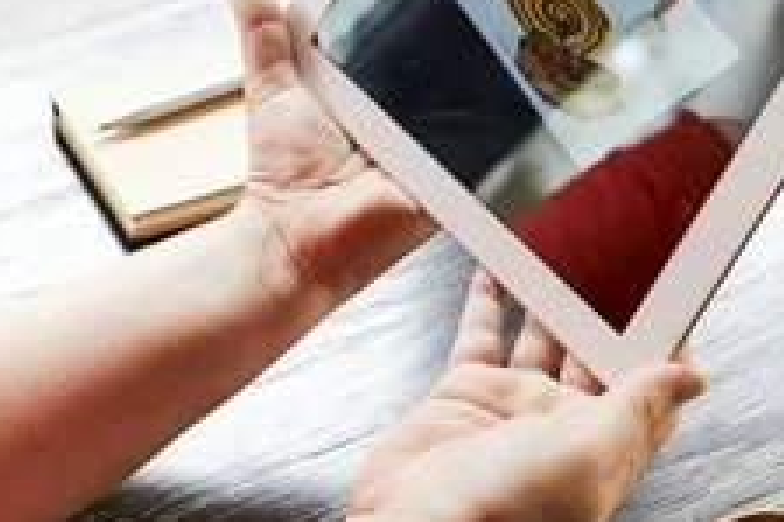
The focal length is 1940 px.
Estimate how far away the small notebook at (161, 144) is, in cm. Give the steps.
Endpoints: (54, 129), (242, 73)
True size: about 10.6 cm
Apparent size = sqrt((242 - 54)^2 + (129 - 73)^2) = 196 px
Depth = focal length * true size / apparent size = 1940 * 10.6 / 196 = 104.9 cm
